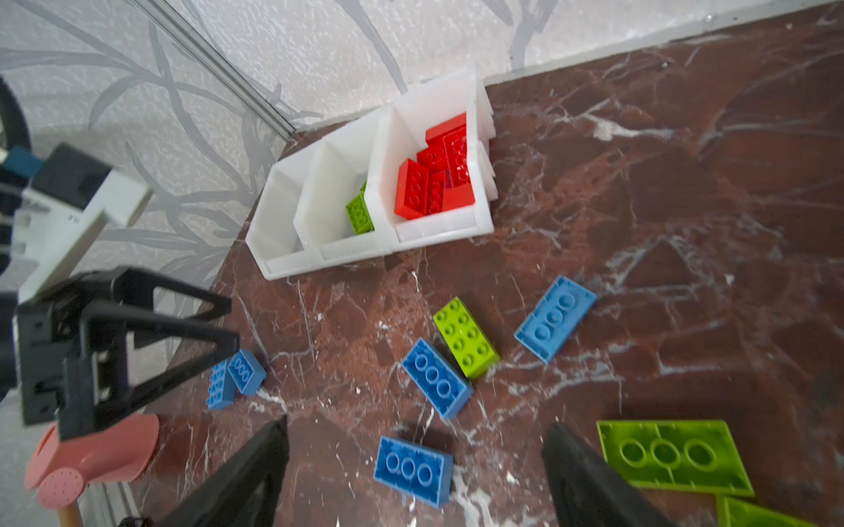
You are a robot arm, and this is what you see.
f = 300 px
Between the lime green brick near [358, 214] and the lime green lego near [663, 454], which object is the closer one to the gripper's fingertips?
A: the lime green brick
B: the lime green lego
B
To get to the blue lego near [543, 332], does the lime green brick near [358, 214] need to travel up or down in the frame?
A: up
B: down
B
Judging by depth from the camera, is the blue lego near [543, 332] closer or farther than the lime green brick near [358, 214]?
A: farther
B: closer
B
Which horizontal direction in the frame leads the blue lego near [543, 332] to the lime green brick near [358, 214]?
A: left
B: right
A
